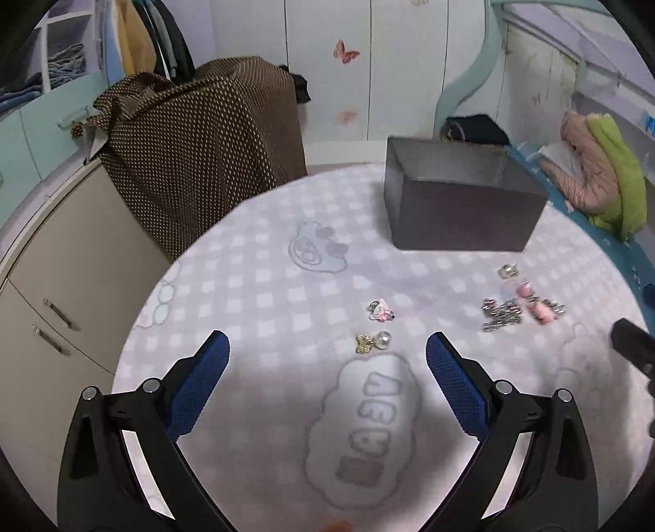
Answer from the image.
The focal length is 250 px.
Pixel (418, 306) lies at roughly seventeen centimetres from the camera.
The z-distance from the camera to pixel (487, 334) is fifteen centimetres.
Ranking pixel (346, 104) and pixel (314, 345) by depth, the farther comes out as pixel (346, 104).
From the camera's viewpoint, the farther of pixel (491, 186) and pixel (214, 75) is pixel (214, 75).
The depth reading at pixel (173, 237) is seventy-two centimetres.
